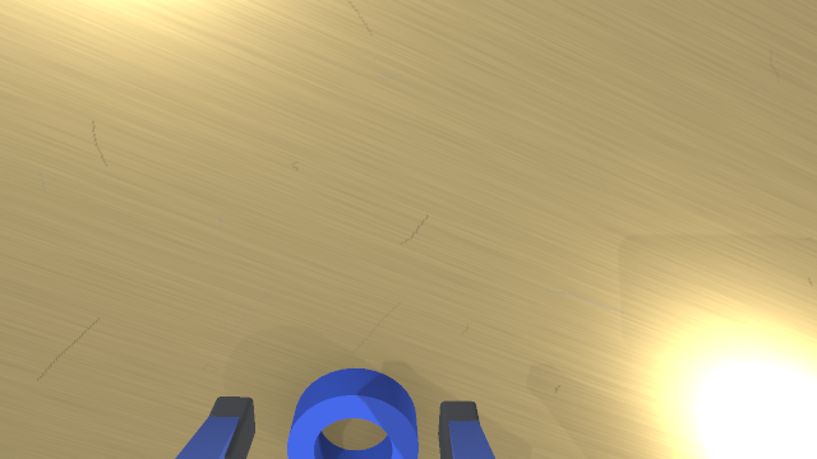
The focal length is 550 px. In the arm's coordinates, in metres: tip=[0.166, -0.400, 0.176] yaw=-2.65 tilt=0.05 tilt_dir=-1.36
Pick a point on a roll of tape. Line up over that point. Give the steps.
Roll of tape: at (354, 400)
Where the gripper would land: (360, 290)
Error right in the picture ~ -0.002 m
Error up in the picture ~ -0.039 m
Picture right, in the arm's axes = (cos(yaw), sin(yaw)) = (cos(-2.65), sin(-2.65)) = (-0.882, -0.472)
Picture up, in the arm's axes = (-sin(yaw), cos(yaw)) = (0.472, -0.882)
Move = error right * picture right + error up * picture up = -0.002 * (-0.882, -0.472) + (-0.039) * (0.472, -0.882) = (-0.017, 0.035) m
Goal = tip + move = (0.166, -0.400) + (-0.017, 0.035) = (0.149, -0.365) m
Length of the move = sqrt((-0.017)**2 + 0.035**2) = 0.039 m
Lined up already (within 0.02 m)? 0.039 >= 0.02, so no
